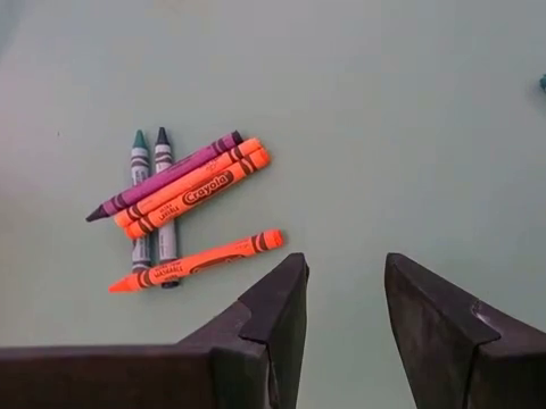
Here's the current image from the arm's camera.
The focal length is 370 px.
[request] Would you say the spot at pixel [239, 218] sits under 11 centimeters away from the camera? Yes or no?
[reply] No
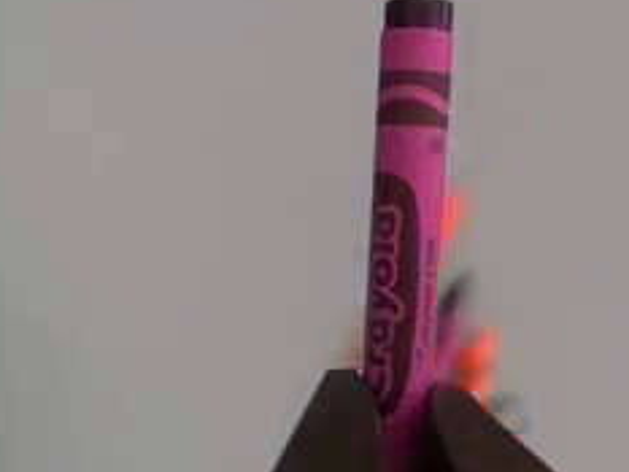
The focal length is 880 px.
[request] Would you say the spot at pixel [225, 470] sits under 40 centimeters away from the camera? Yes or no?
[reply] Yes
